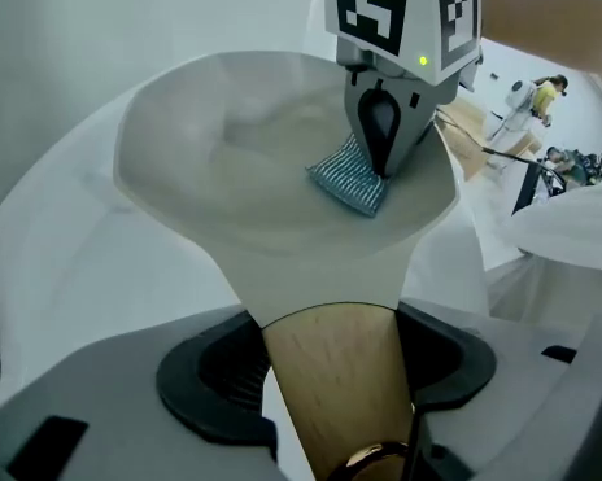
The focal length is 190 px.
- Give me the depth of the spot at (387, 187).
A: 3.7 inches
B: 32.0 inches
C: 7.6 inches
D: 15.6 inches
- C
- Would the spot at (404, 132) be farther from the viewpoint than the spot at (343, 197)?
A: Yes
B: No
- B
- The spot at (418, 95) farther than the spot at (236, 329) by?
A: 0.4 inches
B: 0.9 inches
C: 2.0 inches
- B
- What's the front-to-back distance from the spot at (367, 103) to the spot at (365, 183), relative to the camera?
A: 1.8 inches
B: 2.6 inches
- A
